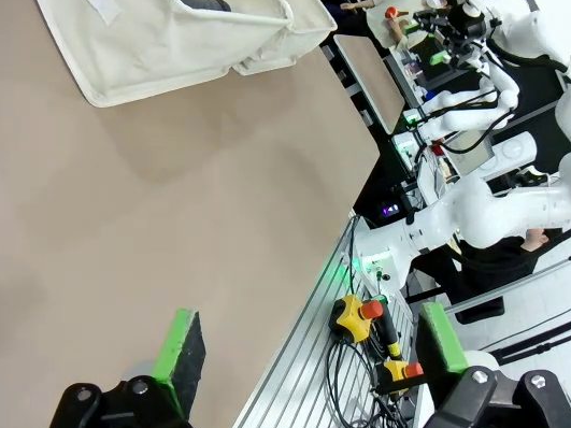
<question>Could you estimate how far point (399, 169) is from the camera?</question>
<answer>Close to 75.2 in.</answer>
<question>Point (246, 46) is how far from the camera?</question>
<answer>17.9 in, roughly.</answer>
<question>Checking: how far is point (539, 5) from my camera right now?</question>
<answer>Point (539, 5) sits about 118.3 in away.</answer>
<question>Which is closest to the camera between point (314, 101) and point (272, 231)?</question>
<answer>The nearer one is point (272, 231).</answer>
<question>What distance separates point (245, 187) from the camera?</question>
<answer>Looks like 19.4 in.</answer>
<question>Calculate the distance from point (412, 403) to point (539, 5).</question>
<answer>160.0 in or so.</answer>
